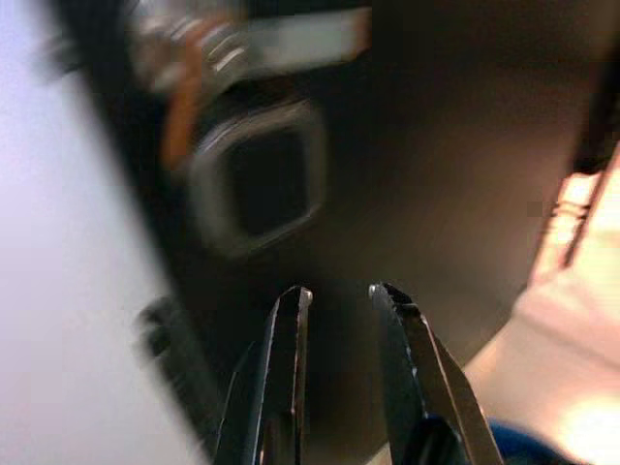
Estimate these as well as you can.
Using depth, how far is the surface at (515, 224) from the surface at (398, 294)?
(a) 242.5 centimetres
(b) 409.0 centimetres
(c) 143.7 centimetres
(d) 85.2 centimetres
(d) 85.2 centimetres
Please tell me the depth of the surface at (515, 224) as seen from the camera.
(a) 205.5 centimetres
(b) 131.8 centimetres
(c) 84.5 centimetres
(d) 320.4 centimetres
(c) 84.5 centimetres
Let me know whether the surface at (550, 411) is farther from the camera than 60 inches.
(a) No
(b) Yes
(a) No
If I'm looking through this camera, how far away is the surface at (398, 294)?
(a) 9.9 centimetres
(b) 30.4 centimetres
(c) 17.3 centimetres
(a) 9.9 centimetres
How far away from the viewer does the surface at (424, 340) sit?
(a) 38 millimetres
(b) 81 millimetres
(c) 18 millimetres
(b) 81 millimetres
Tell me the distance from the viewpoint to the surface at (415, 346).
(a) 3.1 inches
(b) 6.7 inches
(a) 3.1 inches
